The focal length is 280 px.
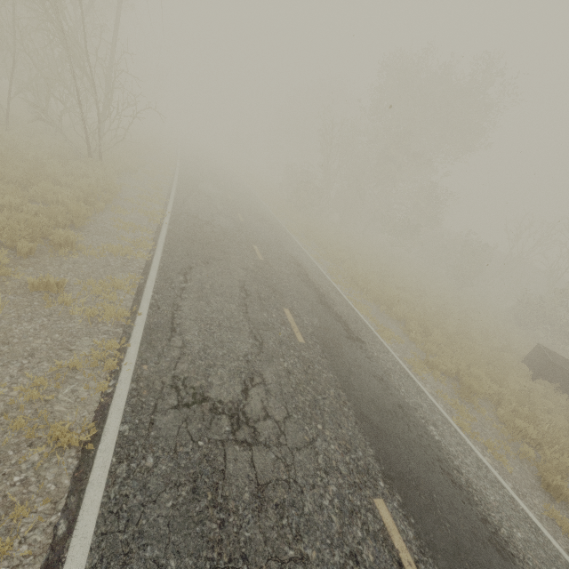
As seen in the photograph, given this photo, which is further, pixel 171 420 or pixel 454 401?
pixel 454 401

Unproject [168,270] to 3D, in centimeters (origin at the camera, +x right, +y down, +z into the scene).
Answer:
(-312, -37, 764)

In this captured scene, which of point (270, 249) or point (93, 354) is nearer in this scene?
point (93, 354)

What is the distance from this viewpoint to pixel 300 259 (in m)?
13.8

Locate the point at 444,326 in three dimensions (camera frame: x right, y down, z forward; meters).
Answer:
(7.71, 2.04, 13.74)

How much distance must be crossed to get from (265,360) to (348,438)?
6.86 feet

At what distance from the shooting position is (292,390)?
539 cm

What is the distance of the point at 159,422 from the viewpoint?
3.89 meters

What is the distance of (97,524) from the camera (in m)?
2.78

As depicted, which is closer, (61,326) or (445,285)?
(61,326)

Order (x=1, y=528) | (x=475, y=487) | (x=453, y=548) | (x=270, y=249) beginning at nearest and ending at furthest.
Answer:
1. (x=1, y=528)
2. (x=453, y=548)
3. (x=475, y=487)
4. (x=270, y=249)

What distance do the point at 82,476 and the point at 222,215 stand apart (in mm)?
12978

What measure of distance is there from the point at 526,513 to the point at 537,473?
6.67ft

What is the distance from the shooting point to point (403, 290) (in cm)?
1650

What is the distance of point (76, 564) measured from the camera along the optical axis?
2.51 meters

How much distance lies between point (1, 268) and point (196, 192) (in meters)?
13.0

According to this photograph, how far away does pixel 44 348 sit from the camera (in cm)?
437

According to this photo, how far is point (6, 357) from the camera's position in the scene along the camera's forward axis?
4008 millimetres

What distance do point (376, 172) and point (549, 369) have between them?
20664mm

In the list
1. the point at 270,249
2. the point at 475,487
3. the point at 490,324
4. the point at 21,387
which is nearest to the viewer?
the point at 21,387

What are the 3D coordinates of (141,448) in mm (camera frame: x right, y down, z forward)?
(-1768, 2033, 3525)

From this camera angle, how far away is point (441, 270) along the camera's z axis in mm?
34000

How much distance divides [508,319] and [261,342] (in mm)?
24183
